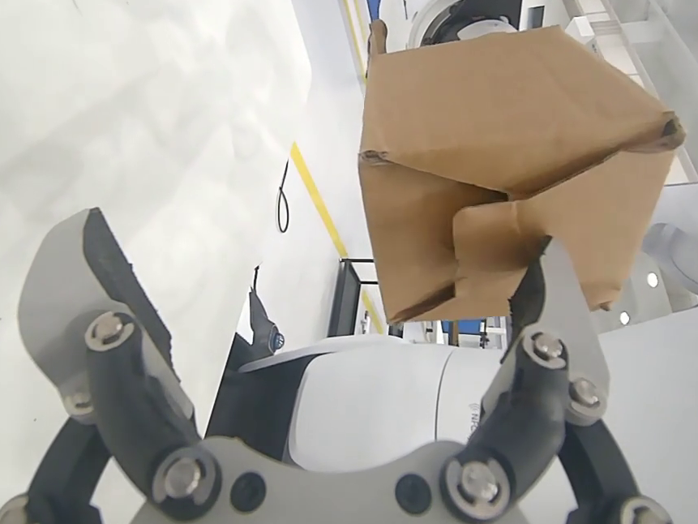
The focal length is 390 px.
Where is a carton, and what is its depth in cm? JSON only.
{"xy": [496, 142], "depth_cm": 10.3}
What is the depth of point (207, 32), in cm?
35.9
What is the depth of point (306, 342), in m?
2.164
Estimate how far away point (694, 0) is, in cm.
385.1
